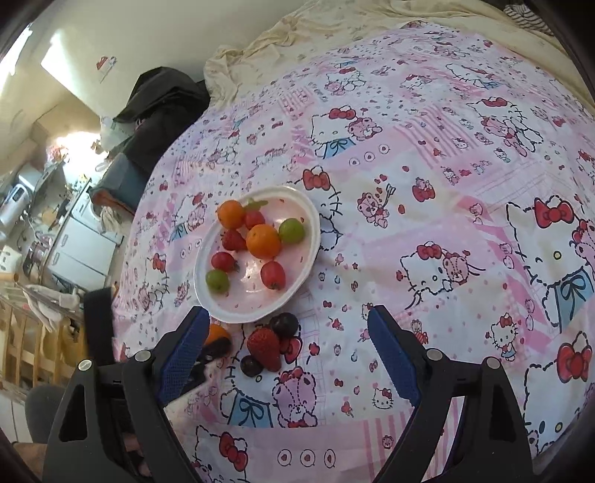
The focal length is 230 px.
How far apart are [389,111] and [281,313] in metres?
0.327

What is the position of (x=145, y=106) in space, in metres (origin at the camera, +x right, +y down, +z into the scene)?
(-0.759, -0.746, 0.867)

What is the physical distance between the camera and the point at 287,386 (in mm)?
189

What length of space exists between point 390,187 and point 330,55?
0.671 metres

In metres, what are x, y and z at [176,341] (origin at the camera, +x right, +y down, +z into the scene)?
(-0.045, 0.038, 0.079)

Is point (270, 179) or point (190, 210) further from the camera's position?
point (190, 210)

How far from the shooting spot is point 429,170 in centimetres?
21.3

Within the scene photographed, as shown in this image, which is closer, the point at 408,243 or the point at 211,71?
the point at 408,243

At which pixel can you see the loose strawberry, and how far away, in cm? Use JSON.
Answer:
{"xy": [265, 348], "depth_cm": 21.0}

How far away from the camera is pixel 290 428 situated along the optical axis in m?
0.161

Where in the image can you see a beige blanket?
(298, 41)

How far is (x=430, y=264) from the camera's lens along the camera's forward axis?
0.172 meters

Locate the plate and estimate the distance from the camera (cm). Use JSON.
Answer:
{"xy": [312, 238], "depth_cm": 25.7}

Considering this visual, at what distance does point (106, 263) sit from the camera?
2046 mm

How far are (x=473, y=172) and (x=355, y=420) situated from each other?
0.871 feet

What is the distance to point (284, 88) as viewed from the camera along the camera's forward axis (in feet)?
1.743

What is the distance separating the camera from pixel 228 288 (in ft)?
0.976

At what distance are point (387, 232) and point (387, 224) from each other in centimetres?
1.0

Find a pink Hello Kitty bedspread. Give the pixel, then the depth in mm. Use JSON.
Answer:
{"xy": [446, 186], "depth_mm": 195}

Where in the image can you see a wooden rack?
(26,334)

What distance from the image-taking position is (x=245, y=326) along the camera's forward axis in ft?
0.862

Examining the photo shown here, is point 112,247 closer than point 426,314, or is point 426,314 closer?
point 426,314
